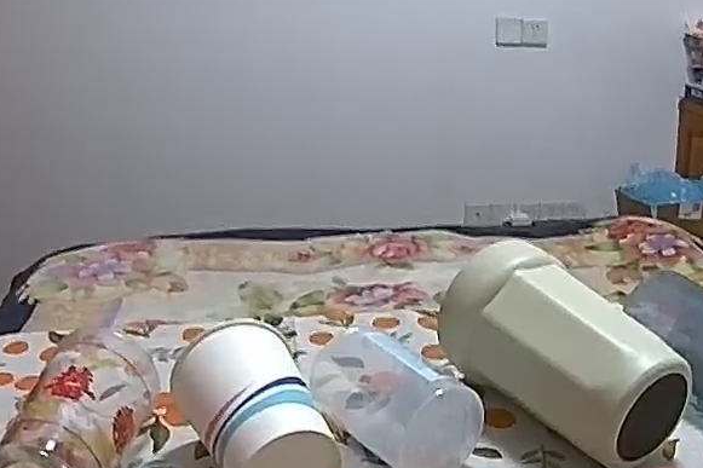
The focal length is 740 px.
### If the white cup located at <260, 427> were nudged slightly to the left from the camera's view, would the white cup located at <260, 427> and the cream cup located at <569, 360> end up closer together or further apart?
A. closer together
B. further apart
B.

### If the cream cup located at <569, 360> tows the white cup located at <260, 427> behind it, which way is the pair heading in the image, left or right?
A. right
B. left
A.

